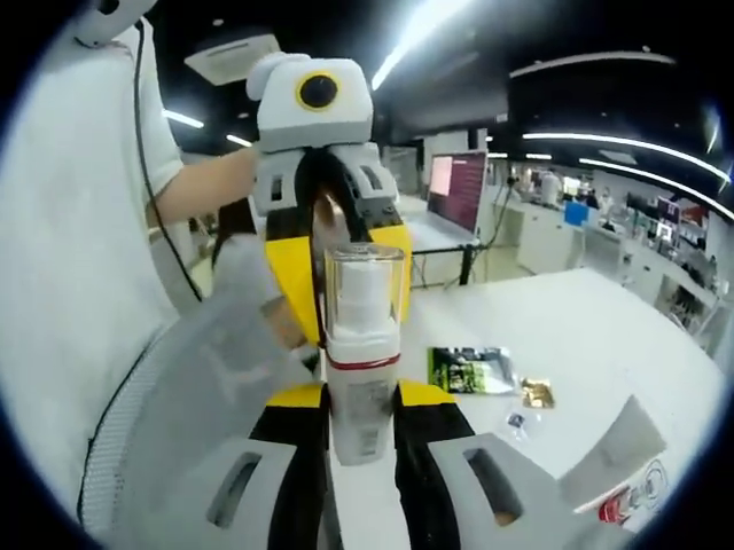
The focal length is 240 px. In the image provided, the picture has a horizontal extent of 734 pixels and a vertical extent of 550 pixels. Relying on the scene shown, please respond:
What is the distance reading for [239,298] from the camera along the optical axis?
26.5cm

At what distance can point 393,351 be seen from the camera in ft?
0.276

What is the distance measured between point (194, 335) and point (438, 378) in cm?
34.4

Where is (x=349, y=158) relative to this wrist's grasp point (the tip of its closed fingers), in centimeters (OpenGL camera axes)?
(-2.0, 13.5, -2.3)

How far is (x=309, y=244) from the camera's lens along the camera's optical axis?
0.349 ft

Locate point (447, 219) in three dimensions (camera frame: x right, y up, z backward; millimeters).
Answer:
(270, 180, -724)

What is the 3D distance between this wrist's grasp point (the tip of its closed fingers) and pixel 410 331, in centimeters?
36.4

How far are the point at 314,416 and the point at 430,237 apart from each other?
0.630 m

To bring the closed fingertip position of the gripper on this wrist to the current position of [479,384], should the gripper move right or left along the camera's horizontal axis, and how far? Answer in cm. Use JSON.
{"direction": "right", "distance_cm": 17.5}

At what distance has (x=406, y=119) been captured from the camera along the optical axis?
770mm

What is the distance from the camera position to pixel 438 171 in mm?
764

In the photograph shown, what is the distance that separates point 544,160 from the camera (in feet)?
11.851

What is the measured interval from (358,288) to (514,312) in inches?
22.88

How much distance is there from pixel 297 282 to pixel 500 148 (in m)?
5.759

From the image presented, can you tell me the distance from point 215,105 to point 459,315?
4758mm

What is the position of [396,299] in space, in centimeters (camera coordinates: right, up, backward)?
(1.2, -0.8, -8.5)

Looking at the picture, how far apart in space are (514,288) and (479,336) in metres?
0.297

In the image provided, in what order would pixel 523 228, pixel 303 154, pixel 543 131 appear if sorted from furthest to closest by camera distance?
pixel 543 131 → pixel 523 228 → pixel 303 154

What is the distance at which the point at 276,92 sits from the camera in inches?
4.38

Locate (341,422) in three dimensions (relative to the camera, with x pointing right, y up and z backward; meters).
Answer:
(-0.009, -0.062, -0.091)

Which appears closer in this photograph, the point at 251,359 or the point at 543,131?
the point at 251,359

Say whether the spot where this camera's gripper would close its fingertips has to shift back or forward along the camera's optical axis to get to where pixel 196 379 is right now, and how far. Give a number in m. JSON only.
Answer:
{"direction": "forward", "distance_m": 0.044}

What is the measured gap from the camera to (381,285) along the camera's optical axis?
8.2 cm

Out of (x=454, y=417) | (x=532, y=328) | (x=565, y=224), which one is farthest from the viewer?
(x=565, y=224)

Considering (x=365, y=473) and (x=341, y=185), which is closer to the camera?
(x=341, y=185)

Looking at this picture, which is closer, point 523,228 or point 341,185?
point 341,185

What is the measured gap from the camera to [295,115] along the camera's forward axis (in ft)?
0.409
